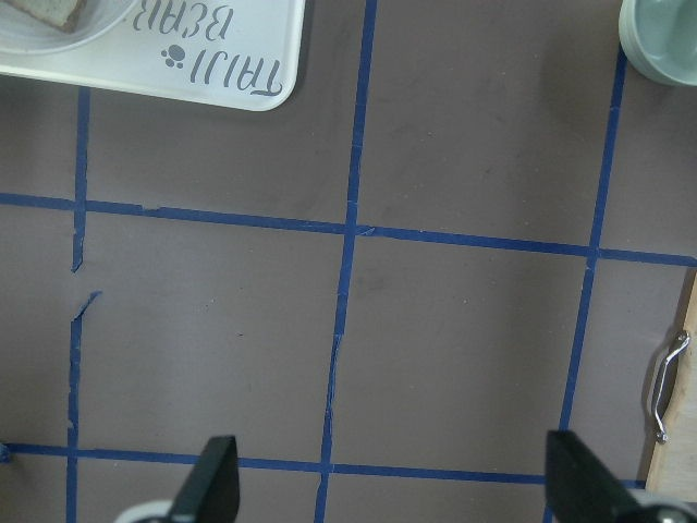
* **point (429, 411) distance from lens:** 51 centimetres.
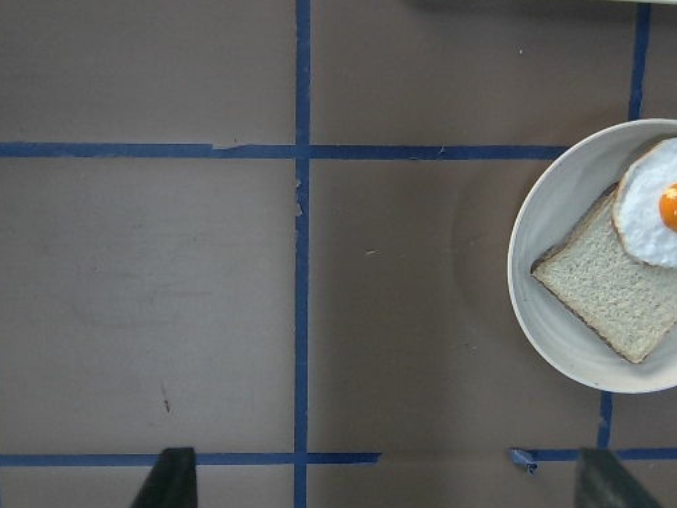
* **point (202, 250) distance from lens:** 46 centimetres.
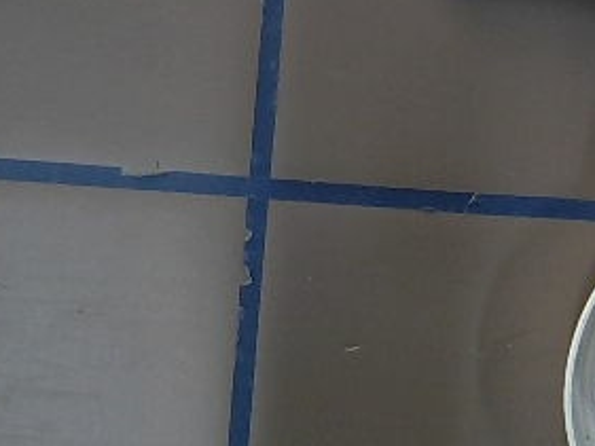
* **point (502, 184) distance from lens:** 47 centimetres.
